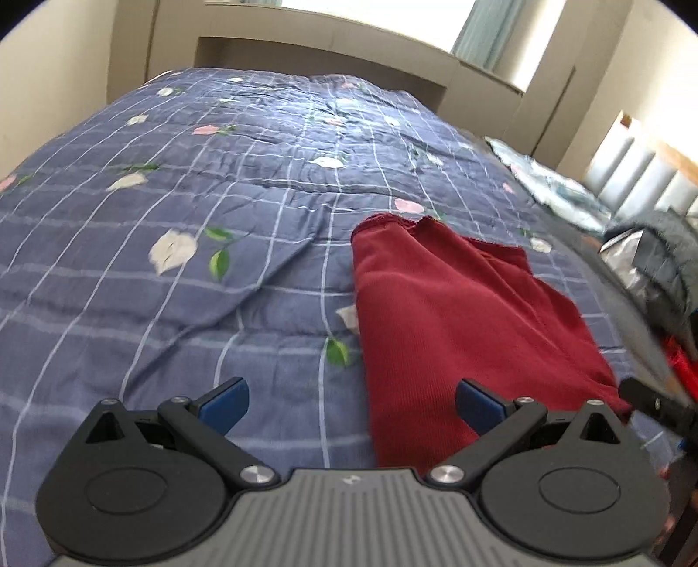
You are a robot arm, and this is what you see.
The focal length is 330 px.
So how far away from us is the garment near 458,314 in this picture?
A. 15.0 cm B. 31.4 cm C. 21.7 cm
C

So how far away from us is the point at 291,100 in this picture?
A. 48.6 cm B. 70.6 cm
B

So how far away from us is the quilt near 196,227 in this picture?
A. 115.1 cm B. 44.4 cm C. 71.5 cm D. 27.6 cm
D

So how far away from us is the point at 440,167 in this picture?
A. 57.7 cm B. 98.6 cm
A

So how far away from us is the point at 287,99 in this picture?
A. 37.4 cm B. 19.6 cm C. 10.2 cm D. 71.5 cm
D

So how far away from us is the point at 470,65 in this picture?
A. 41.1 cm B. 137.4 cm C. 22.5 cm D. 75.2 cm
B

